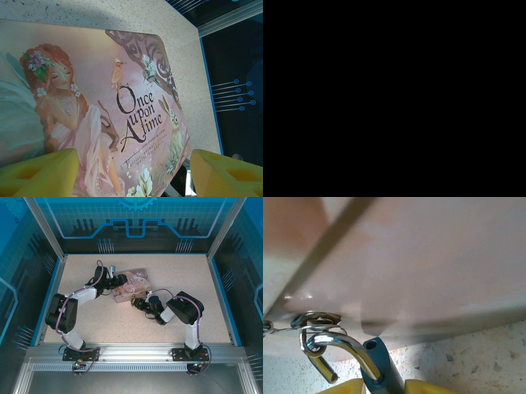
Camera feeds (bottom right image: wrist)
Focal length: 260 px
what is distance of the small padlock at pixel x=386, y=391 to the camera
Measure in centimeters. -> 9.3 centimeters
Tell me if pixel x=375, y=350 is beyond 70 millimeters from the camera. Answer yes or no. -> Yes
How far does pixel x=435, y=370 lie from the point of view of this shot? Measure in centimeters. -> 11.0 centimeters
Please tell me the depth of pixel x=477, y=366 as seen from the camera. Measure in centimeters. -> 9.4 centimeters
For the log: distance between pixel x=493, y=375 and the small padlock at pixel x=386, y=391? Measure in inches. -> 1.5 inches
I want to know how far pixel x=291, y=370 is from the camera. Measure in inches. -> 11.5 inches
